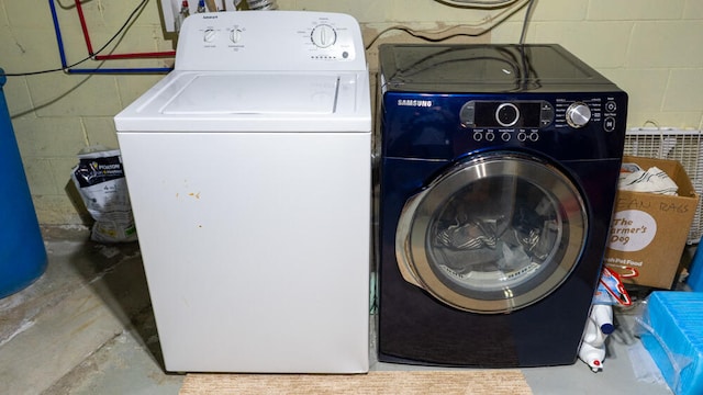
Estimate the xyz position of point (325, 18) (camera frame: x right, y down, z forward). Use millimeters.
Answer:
(-86, -596, 1773)

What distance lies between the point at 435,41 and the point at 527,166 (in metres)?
0.87

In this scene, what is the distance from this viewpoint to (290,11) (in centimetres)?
180

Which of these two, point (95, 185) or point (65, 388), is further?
point (95, 185)

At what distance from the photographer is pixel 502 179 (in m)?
1.39

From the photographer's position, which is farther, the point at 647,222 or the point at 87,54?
the point at 87,54

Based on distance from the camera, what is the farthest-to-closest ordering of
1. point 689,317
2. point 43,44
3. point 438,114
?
point 43,44
point 689,317
point 438,114

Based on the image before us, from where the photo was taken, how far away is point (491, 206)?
147cm

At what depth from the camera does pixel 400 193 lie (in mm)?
1404

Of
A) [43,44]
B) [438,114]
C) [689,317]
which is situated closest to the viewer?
[438,114]

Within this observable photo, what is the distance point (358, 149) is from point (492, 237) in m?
0.51

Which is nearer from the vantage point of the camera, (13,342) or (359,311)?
(359,311)

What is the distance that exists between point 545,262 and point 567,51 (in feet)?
2.68

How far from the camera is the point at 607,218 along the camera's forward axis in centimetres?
145

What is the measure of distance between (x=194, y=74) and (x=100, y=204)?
84 centimetres

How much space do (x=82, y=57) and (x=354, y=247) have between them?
4.73ft

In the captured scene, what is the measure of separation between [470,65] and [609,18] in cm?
78

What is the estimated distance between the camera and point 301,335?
157 centimetres

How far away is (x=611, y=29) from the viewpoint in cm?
201

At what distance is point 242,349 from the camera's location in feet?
5.26

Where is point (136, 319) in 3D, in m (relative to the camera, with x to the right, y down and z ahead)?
(-0.76, 0.43, 1.89)

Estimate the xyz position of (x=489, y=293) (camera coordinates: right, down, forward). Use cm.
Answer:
(39, 27, 153)

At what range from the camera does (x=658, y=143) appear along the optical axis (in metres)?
2.14
